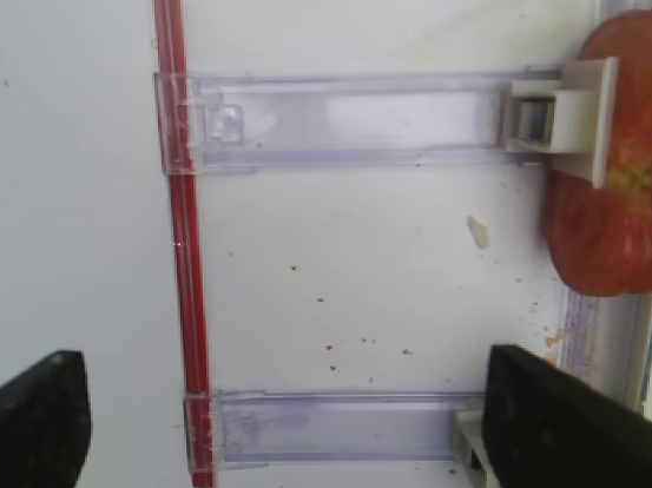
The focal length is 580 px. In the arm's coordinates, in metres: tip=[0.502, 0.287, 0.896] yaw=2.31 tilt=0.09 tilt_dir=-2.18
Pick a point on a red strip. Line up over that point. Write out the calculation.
Red strip: pixel (171, 50)
Spot straight below the gripper: (289, 237)
Error right in the picture ≈ -0.045 m
Error up in the picture ≈ 0.074 m
Picture right, in the arm's axes = (cos(yaw), sin(yaw)) = (cos(2.31), sin(2.31)) = (-0.674, 0.739)
Picture up, in the arm's axes = (-sin(yaw), cos(yaw)) = (-0.739, -0.674)
Move = error right * picture right + error up * picture up = -0.045 * (-0.674, 0.739) + 0.074 * (-0.739, -0.674) = (-0.024, -0.083) m
Target = tip + move = (0.502, 0.287) + (-0.024, -0.083) = (0.478, 0.204) m
Distance to move = sqrt((-0.024)^2 + (-0.083)^2) = 0.086 m
Lined up before moving (within 0.02 m)? 0.086 >= 0.02, so no
